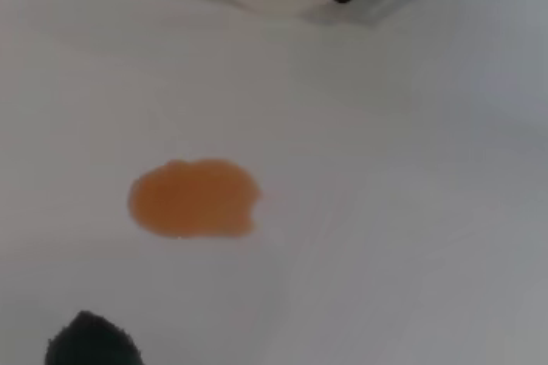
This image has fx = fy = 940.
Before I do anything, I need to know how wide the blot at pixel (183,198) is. about 1.9 inches
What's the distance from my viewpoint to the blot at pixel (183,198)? about 13.5 inches
